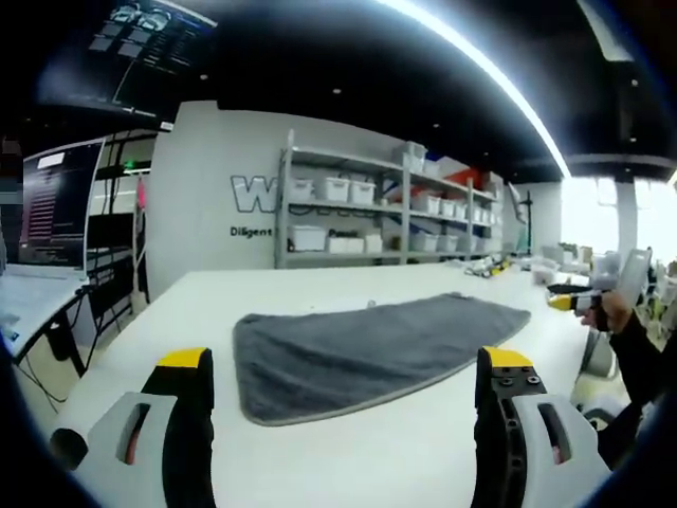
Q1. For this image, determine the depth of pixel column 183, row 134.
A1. 2.07 m

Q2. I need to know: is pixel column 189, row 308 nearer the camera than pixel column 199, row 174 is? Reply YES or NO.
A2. YES

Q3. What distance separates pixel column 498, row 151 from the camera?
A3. 3.32 m

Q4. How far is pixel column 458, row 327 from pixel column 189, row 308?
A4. 0.69 m

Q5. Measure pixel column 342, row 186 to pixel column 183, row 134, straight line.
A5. 2.25 m

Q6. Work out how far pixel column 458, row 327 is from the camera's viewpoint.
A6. 0.46 m

